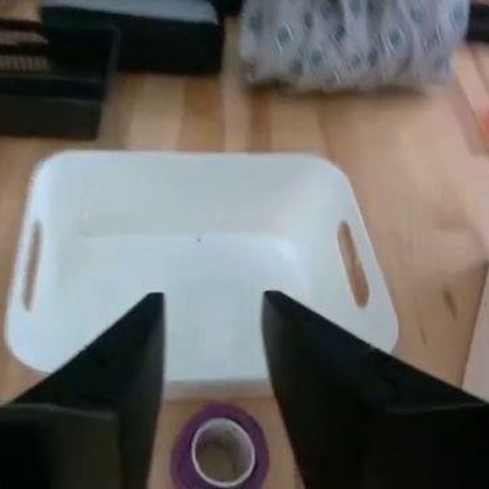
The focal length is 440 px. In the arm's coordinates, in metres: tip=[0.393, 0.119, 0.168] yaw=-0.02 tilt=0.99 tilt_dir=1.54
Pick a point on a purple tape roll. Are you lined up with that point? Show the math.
Purple tape roll: at (220, 453)
Going straight down, the gripper lands at: (200, 438)
Error right in the image: about 0.012 m
Error up in the image: about 0.000 m
Image right, in the arm's axes = (cos(yaw), sin(yaw)) = (cos(-0.02), sin(-0.02)) = (1.000, -0.020)
Image up, in the arm's axes = (-sin(yaw), cos(yaw)) = (0.020, 1.000)
Move = error right * image right + error up * image up = 0.012 * (1.000, -0.020) + 0.000 * (0.020, 1.000) = (0.012, 0.000) m
New position = tip + move = (0.393, 0.119) + (0.012, 0.000) = (0.405, 0.119) m
Distance to move = sqrt(0.012^2 + 0.000^2) = 0.012 m
Lined up (within 0.02 m)? 0.012 < 0.02, so yes
